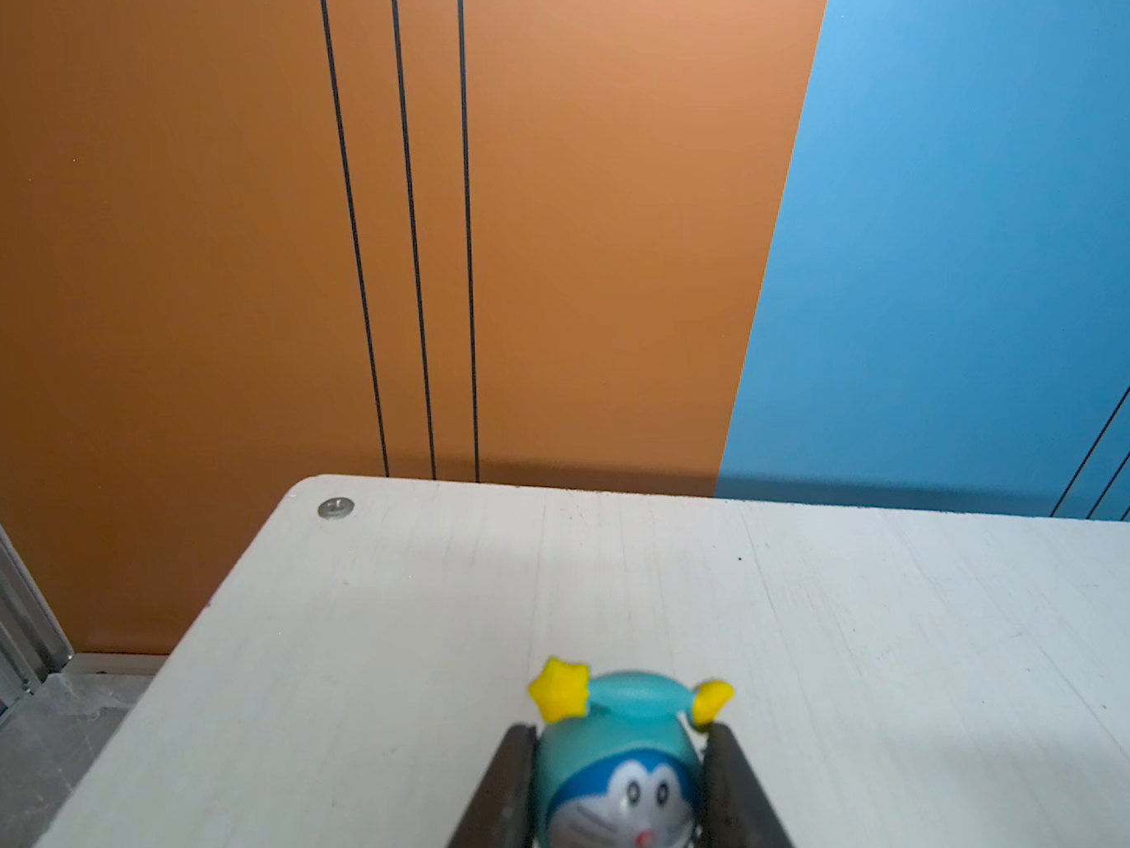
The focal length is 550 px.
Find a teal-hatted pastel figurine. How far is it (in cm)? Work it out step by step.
Pixel: (614, 760)
Endpoints: (535, 799), (695, 821)
Size in the image = √((695 − 535)² + (821 − 799)²) = 162 px
True size ≈ 2.3 cm
Depth = focal length × true size ÷ size in the image = 550 × 2.3 ÷ 162 = 7.8 cm
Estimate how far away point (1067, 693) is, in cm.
17.0
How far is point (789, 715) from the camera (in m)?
0.154
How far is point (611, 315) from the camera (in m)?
0.393
